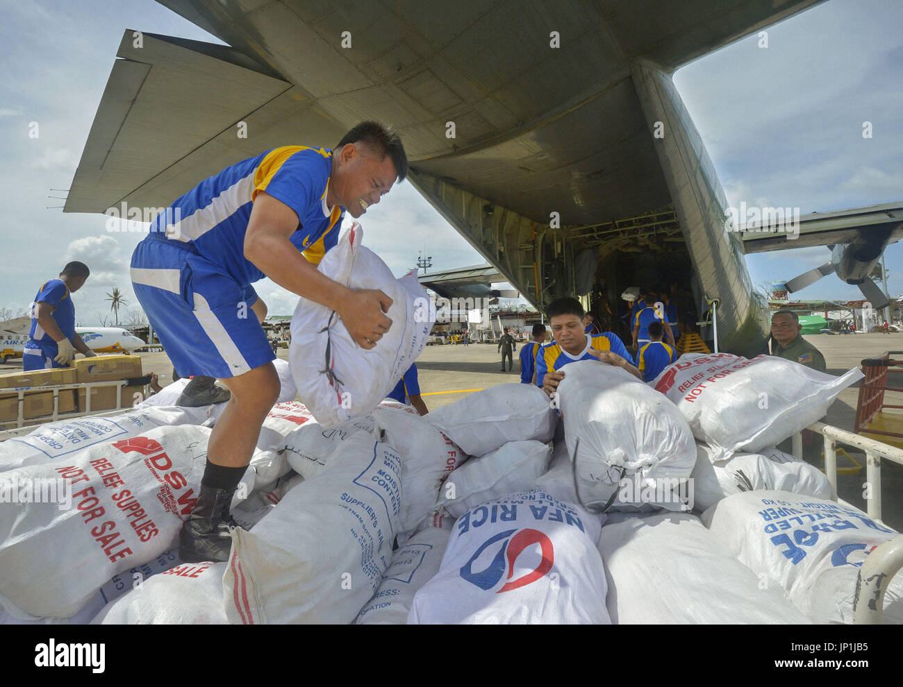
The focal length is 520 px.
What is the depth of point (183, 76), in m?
3.604
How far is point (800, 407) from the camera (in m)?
1.885
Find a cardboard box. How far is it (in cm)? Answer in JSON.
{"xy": [107, 368], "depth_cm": 321.6}
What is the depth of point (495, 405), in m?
2.106
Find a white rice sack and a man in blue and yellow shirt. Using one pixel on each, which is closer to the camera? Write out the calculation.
White rice sack: at (682, 576), depth ≈ 122.5 cm
Man in blue and yellow shirt: at (222, 295), depth ≈ 153.4 cm
Compare the depths: 122.5 < 153.4
Answer: white rice sack
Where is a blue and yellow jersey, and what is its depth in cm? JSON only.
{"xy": [235, 199], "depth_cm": 155.5}
